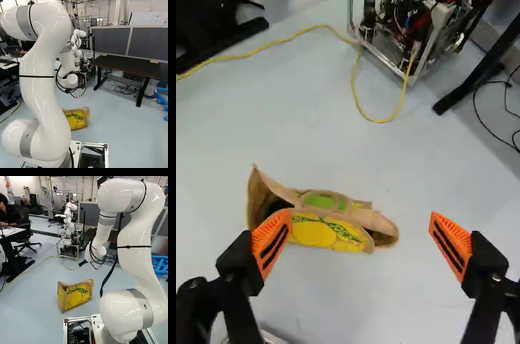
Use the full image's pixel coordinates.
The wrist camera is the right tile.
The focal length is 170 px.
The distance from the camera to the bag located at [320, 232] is 23.8 in.
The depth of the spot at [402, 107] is 36.8 in.
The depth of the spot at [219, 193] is 31.7 in.
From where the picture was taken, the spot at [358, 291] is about 26.8 in away.
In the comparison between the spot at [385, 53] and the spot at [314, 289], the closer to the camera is the spot at [314, 289].
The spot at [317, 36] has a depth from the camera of 42.8 in.
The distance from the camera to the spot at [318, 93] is 37.8 in.
